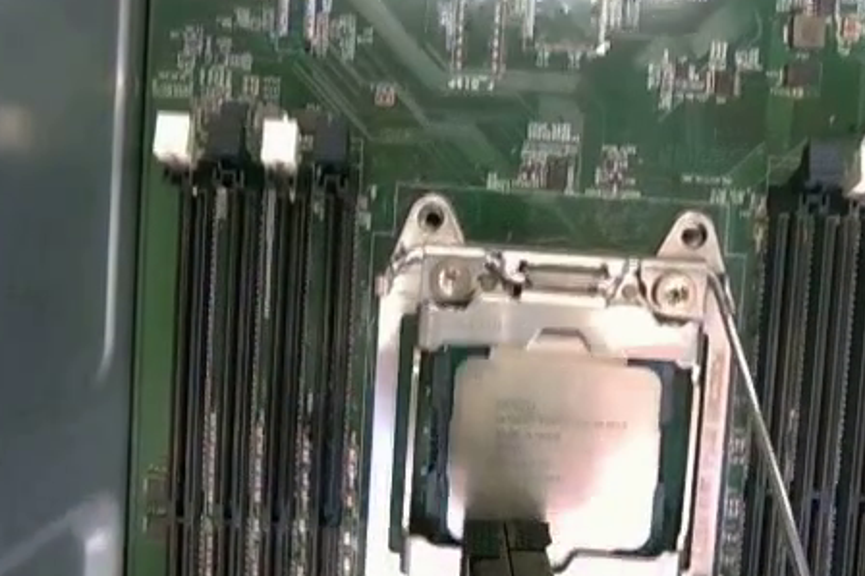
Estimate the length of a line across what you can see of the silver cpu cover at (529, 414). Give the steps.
Physical span ≈ 7.6 cm
Edge pixels: (374, 405), (726, 426)
Span in the image = √((726 - 374)² + (426 - 405)²) = 353 px
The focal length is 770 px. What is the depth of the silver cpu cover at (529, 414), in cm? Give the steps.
Depth = focal length · physical span / span in the image = 770 · 7.6 / 353 = 16.6 cm
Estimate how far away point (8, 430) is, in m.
0.124
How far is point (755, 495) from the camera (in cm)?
16.5
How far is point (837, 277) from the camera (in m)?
0.161
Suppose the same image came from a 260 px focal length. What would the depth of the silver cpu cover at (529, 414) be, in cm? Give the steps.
Depth = focal length · physical span / span in the image = 260 · 7.6 / 353 = 5.6 cm
